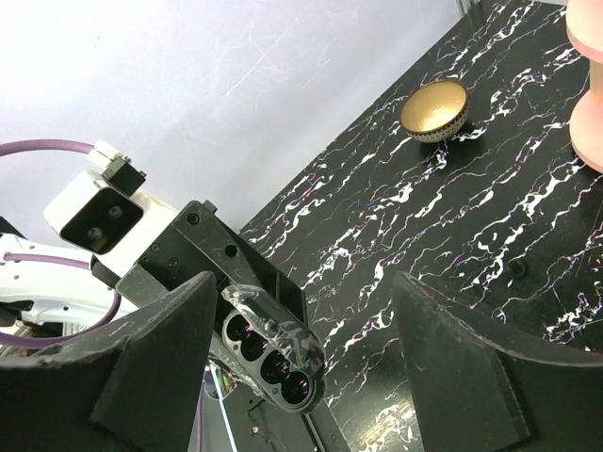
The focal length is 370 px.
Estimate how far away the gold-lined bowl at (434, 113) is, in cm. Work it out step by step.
True span: about 10.8 cm
Edge pixels: (401, 119), (469, 104)
Apparent span = sqrt((469 - 401)^2 + (119 - 104)^2) = 70 px
Depth = focal length * true span / apparent span = 370 * 10.8 / 70 = 57.1 cm
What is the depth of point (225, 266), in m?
0.225
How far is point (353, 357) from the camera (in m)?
0.526
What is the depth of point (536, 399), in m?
0.054
